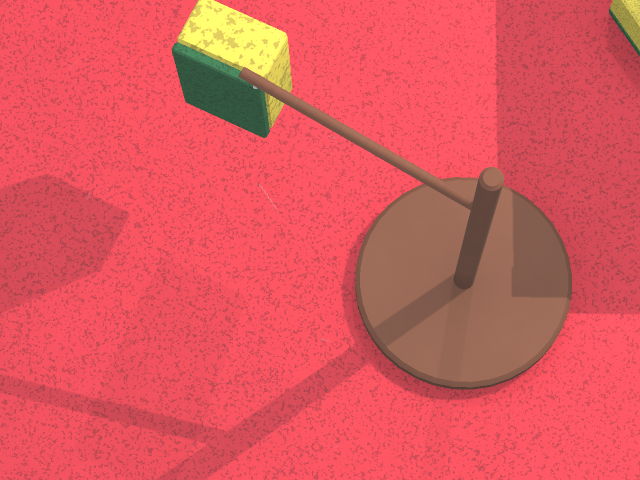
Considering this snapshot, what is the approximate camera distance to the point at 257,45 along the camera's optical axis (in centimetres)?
97.1

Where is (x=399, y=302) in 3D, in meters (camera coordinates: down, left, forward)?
(0.040, -0.051, 1.121)

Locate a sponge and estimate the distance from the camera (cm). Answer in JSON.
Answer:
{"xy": [222, 61], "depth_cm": 97.1}

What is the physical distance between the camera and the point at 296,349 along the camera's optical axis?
1128mm

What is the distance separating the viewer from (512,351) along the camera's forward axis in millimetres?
1111

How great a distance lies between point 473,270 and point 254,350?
0.155 metres

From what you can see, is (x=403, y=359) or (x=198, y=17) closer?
(x=198, y=17)

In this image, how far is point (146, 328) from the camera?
1.132 metres

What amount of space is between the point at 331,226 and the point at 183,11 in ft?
0.600

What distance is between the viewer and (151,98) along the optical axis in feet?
3.854

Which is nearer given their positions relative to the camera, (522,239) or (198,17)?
(198,17)

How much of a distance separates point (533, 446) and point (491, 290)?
0.337ft

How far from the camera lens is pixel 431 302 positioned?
112.0 centimetres

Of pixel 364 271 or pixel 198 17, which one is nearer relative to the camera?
pixel 198 17

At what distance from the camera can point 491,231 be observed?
1.133 metres

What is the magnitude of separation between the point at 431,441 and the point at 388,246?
12.8 cm

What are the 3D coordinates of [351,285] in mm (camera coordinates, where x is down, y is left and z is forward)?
(30, -21, 1138)

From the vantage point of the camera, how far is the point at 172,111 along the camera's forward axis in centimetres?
117.2
